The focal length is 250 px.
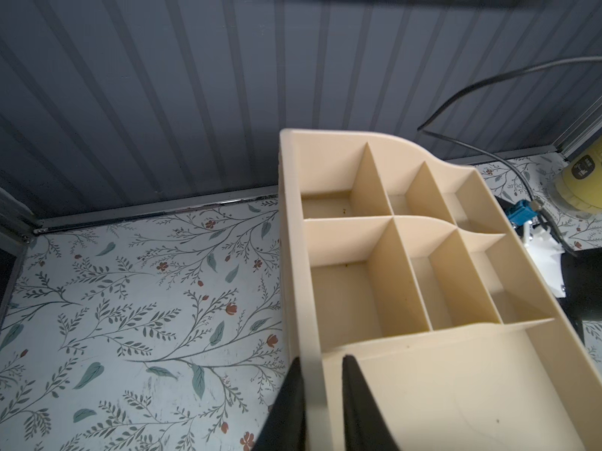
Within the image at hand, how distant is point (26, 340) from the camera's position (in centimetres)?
35.5

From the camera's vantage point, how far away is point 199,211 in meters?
0.461

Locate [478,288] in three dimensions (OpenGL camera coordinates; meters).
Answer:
(0.111, -0.037, -0.148)

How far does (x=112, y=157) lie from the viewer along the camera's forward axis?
1.336ft

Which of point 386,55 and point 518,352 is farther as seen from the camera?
point 386,55

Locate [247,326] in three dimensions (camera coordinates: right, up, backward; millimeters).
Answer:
(-73, -133, -366)

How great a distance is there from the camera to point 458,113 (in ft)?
1.569

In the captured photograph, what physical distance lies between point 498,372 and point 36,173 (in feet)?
1.914

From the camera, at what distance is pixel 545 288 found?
155 millimetres

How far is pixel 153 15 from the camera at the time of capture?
28.4 centimetres

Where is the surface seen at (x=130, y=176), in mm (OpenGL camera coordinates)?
(-273, 75, -440)

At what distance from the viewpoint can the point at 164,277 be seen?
15.73 inches

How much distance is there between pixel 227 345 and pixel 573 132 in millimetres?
916

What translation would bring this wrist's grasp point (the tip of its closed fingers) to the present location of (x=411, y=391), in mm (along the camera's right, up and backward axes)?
(52, -36, -39)

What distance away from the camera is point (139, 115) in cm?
36.5

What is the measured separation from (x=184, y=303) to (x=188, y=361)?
7.4 centimetres

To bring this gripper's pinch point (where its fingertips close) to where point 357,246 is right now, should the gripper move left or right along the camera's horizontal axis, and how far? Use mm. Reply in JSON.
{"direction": "right", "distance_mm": 28}

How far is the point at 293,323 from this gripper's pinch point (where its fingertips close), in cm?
1.9

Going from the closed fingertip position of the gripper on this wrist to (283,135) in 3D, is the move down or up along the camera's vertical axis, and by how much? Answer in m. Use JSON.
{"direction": "up", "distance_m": 0.101}

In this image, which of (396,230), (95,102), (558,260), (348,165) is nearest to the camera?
(396,230)

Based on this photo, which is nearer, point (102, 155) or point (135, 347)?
point (135, 347)

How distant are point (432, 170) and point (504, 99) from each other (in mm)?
460

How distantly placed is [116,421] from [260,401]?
162 mm

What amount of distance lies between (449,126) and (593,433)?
0.505 m

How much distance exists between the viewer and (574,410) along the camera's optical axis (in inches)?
5.38

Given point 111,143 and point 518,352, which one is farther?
point 111,143

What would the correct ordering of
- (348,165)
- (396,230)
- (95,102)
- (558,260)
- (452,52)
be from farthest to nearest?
(452,52), (95,102), (558,260), (348,165), (396,230)
